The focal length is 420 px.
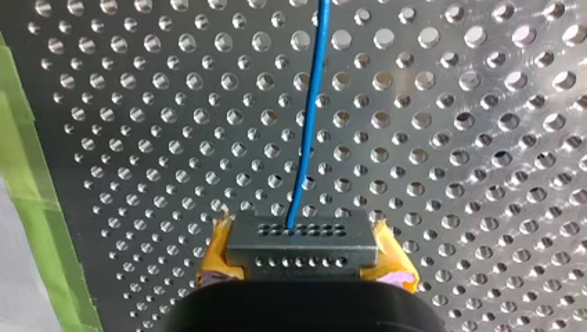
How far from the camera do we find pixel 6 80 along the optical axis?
0.253m

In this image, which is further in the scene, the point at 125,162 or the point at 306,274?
the point at 125,162

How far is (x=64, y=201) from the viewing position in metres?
0.293

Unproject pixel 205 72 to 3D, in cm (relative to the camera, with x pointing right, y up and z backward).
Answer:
(-4.8, 5.6, -22.3)

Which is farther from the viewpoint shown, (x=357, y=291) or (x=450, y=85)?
(x=450, y=85)

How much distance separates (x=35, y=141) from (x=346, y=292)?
0.261m

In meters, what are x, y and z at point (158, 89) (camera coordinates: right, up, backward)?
(-0.077, 0.050, -0.234)

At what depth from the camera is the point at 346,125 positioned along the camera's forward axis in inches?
8.70

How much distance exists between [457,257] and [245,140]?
0.142 meters

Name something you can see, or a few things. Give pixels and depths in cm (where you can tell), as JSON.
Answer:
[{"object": "perforated counter", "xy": [483, 139], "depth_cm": 20.9}, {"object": "connector", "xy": [301, 242], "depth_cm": 12.3}, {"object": "blue cable", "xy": [309, 118]}]

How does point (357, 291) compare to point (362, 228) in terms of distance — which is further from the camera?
point (362, 228)

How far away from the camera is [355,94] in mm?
212

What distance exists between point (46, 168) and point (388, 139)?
22.5cm

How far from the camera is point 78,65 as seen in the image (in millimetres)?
240

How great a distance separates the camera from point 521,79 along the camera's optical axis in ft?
0.631

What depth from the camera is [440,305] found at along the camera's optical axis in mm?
267

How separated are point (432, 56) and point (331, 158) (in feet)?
0.241

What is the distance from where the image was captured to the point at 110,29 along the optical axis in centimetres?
22.3
